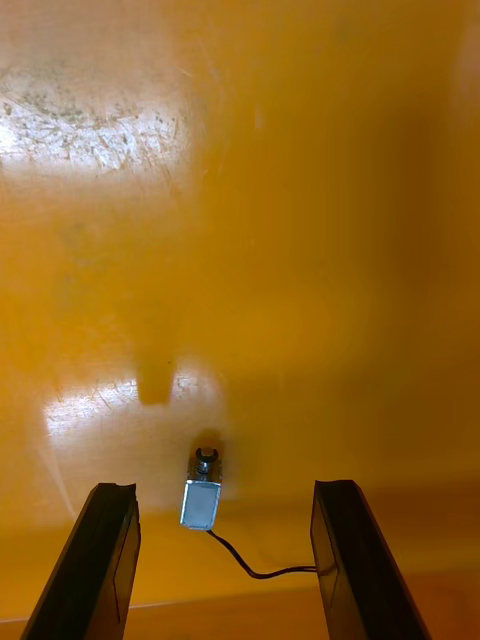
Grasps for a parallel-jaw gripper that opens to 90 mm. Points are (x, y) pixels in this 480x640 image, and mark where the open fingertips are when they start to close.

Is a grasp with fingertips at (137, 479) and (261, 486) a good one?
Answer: Yes

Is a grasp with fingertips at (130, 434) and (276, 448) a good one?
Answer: No

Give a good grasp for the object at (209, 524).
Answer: [[147, 478], [251, 483]]

